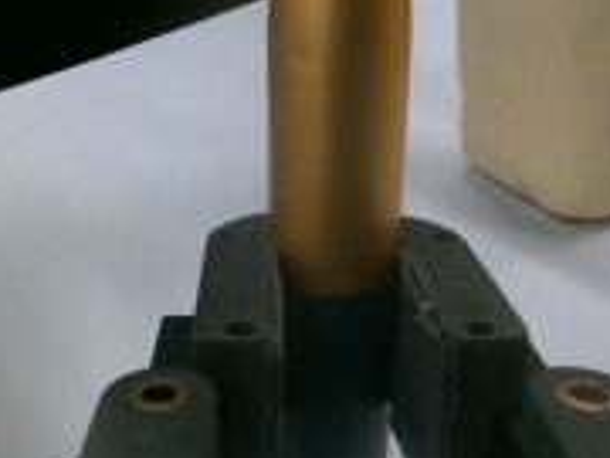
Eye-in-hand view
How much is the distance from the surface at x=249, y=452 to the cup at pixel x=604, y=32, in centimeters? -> about 21.6 centimetres
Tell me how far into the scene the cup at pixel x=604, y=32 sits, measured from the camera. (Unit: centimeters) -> about 24.1 centimetres
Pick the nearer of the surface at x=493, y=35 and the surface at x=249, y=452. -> the surface at x=249, y=452
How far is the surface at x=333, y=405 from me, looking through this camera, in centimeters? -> about 8.7 centimetres
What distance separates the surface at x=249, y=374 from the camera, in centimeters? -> about 6.7 centimetres
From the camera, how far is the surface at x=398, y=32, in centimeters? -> about 7.7 centimetres
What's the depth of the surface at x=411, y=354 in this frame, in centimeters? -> about 8.1 centimetres
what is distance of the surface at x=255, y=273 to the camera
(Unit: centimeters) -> about 7.6 centimetres
